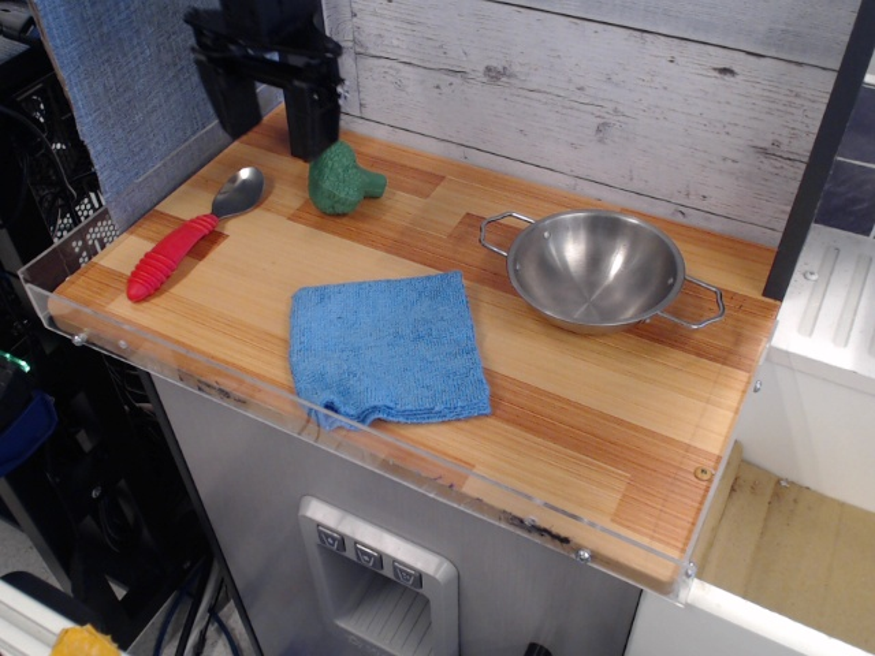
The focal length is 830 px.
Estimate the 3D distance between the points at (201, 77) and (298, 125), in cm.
6.8
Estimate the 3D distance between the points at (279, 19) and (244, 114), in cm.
7.6
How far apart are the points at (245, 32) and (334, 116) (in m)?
0.064
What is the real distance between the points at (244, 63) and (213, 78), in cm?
2.0
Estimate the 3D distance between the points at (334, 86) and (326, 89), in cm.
0.5
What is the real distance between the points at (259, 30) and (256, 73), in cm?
3.4
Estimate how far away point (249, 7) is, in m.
0.413
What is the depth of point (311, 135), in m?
0.445
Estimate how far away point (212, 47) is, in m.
0.455
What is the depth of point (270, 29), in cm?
42.2
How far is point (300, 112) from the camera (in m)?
0.436
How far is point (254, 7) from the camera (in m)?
0.411
